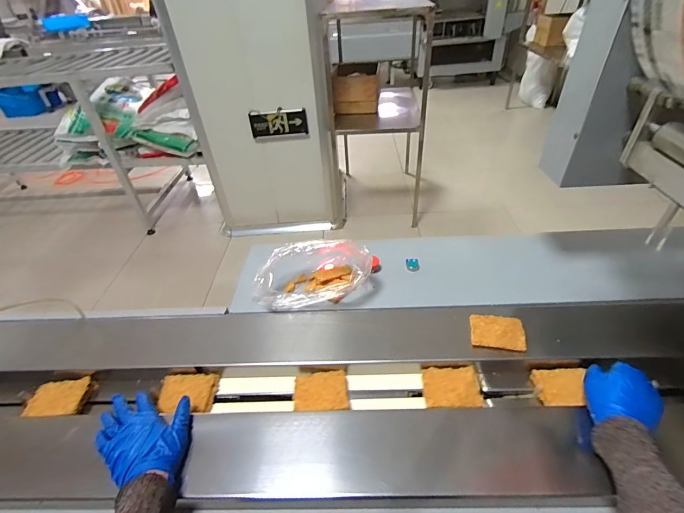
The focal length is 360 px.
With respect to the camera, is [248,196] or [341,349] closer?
[341,349]

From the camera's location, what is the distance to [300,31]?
167.0 centimetres

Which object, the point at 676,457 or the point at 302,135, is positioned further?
the point at 302,135

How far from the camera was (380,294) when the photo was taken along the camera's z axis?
2.641ft

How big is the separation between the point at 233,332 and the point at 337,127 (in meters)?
1.68

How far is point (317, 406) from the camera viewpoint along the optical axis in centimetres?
59.0

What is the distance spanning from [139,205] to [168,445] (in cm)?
214.9

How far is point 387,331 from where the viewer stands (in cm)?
69.5

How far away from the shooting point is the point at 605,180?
2.189ft

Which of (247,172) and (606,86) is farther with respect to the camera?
(247,172)

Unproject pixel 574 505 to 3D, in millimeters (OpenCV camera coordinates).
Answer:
(306, 327, 468)

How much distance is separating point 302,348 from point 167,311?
354mm

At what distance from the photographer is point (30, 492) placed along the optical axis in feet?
1.72

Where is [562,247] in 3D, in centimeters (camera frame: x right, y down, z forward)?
(54.0, -2.2, 87.1)

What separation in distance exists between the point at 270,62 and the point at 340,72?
0.64m

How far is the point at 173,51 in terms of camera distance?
5.624ft

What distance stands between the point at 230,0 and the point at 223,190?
0.97 meters

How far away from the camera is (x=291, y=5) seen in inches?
63.59

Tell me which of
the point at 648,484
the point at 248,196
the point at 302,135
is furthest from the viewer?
the point at 248,196

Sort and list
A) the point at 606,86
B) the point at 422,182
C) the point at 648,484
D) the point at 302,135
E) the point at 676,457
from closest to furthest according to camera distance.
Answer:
1. the point at 648,484
2. the point at 606,86
3. the point at 676,457
4. the point at 302,135
5. the point at 422,182

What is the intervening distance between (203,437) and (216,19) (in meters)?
1.81

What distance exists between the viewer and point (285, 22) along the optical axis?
1.67 m

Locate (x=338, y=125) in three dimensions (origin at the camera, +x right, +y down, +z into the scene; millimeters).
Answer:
(-21, -789, 2146)
